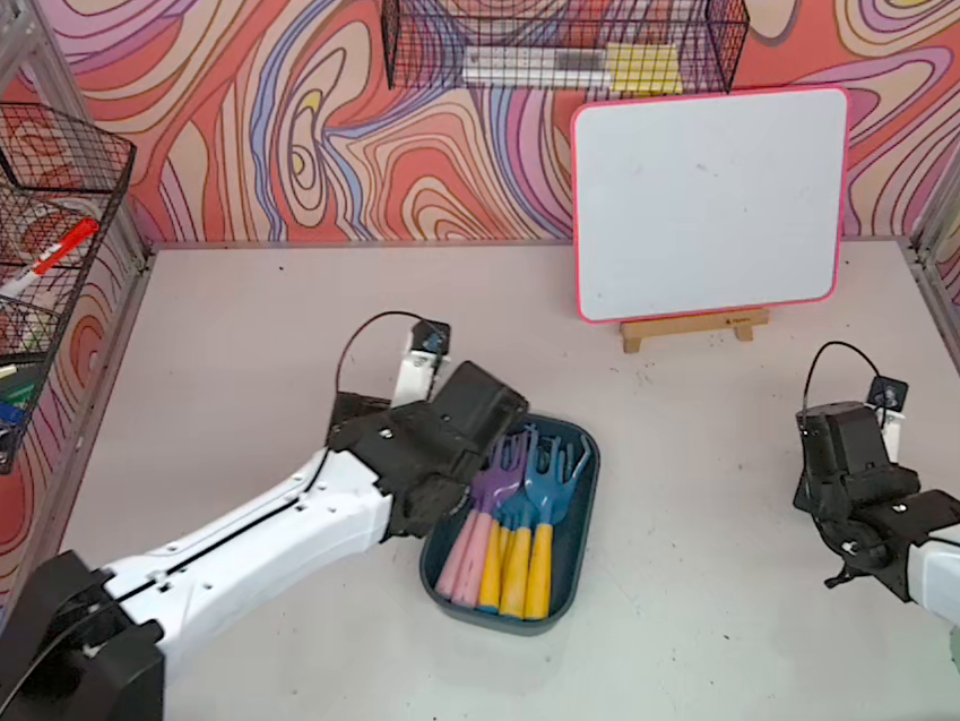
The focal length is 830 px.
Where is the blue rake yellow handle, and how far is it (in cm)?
(551, 487), 90.8 cm
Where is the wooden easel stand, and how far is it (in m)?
(632, 332), 1.078 m
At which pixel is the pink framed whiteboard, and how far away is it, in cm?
(703, 203), 103.6 cm
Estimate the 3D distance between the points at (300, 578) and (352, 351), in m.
0.253
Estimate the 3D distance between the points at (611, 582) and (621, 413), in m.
0.250
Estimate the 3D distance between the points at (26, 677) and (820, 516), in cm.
59.1
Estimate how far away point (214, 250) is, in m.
1.254
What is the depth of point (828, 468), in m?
0.699
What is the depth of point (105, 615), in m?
0.474
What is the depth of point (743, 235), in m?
1.049
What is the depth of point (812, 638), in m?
0.863
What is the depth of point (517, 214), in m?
1.236
